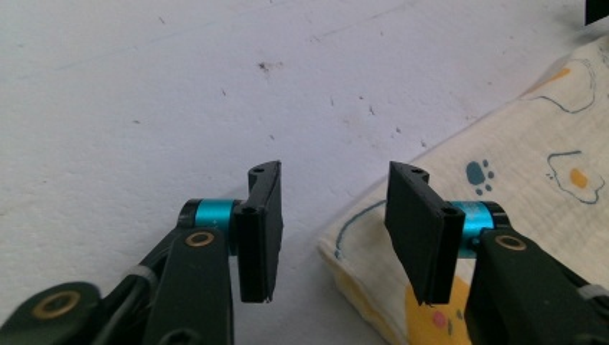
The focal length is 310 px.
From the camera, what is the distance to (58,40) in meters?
0.138

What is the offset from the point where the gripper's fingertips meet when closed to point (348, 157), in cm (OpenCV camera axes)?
(1.0, -1.4, 2.6)

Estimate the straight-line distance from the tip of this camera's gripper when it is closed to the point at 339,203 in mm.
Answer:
15

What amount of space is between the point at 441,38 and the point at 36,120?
8.85 inches

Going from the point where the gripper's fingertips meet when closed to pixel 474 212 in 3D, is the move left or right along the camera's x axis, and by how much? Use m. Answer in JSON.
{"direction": "right", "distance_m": 0.033}

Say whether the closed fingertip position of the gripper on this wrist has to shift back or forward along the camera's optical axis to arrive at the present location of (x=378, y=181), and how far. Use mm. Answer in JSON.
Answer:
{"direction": "forward", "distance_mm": 23}

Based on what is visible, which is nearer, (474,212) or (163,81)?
(474,212)

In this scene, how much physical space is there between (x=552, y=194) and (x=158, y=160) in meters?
0.182

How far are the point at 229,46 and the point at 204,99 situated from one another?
0.127 feet

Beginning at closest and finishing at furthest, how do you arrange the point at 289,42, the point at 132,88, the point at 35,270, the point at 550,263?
the point at 550,263 → the point at 35,270 → the point at 132,88 → the point at 289,42

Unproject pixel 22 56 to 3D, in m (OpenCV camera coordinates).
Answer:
(-0.118, -0.048, 0.129)

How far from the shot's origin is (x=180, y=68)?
0.475 ft

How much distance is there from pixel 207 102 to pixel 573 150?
198 mm

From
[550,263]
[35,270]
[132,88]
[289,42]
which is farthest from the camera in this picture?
[289,42]

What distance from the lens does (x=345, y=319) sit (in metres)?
0.104

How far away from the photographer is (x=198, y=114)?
13.4 cm

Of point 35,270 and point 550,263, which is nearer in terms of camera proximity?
point 550,263

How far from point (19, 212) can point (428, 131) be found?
6.67 inches

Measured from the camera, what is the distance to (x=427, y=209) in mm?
74

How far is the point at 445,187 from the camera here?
124 millimetres

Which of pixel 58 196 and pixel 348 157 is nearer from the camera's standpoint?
pixel 58 196

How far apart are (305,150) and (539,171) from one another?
4.79 inches

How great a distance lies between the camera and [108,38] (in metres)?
0.145

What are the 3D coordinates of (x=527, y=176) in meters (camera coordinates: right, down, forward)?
(0.111, 0.002, 0.154)

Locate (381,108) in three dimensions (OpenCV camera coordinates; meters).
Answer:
(0.039, -0.033, 0.160)

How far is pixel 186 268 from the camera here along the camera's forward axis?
0.059 metres

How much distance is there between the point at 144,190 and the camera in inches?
4.40
